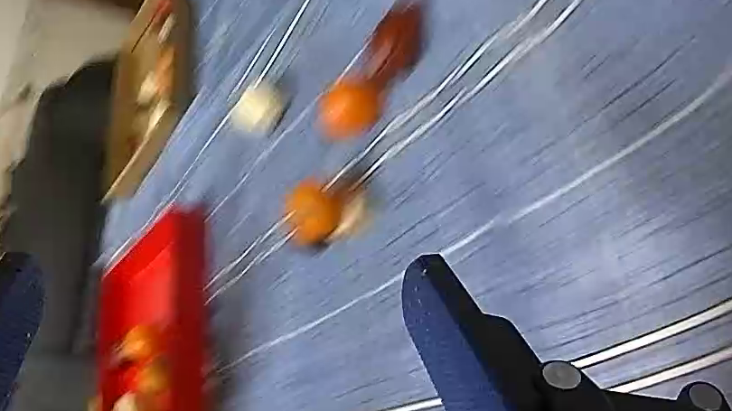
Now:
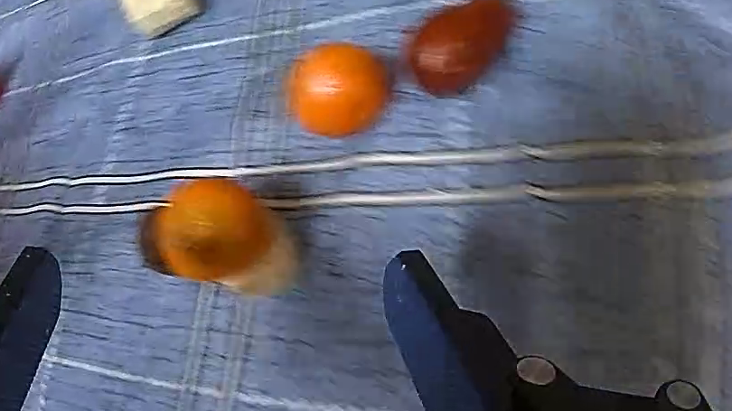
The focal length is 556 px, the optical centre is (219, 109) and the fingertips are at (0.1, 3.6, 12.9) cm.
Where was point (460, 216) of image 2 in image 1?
[437, 130]
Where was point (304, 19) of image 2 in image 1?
[335, 75]
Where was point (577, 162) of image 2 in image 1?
[479, 62]
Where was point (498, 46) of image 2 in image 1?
[414, 31]
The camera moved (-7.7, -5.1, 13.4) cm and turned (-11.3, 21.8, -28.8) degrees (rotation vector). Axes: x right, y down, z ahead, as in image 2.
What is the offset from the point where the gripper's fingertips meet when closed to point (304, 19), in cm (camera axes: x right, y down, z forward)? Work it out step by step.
Same point in image 1: (335, 75)
Lens distortion: small
With the camera's turn undone = (335, 75) rotated by (11.3, -21.8, 28.8) degrees = (159, -25)
Shift in x = 159 - 304 = -145 px
Pixels from centre = 159 - 219 = -60 px
Depth = (focal length × move right - pixels from centre × move ahead) / shift = (556 × (-7.7) - (-60) × 13.4) / (-145) = (-4281.2 - (-804)) / (-145) = -3477.2 / (-145) = 24.0 cm
Right of the camera = (x - centre x) × depth / focal length = (304 - 219) × 24.0 / 556 = 3.7 cm
Down from the camera = (y - centre y) × depth / focal length = (19 - 109) × 24.0 / 556 = -3.9 cm
From the fingertips = (right, down, depth) - fingertips = (3.7, -3.9, 24.0) - (0.1, 3.6, 12.9) = (3.6, -7.5, 11.1) cm
Would closing now pinch that exact spot? no
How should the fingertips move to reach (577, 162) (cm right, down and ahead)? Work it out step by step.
Same point in image 1: (479, 62)
Lens distortion: too large to triangulate
Depth by eye ≈ 14.9 cm
Right of the camera ≈ 11.4 cm
Down from the camera ≈ 1.7 cm
From the fingertips = (right, down, depth) - fingertips = (11.4, 1.7, 14.9) - (0.1, 3.6, 12.9) = (11.3, -1.9, 2.0) cm
Would closing now pinch that exact spot? no
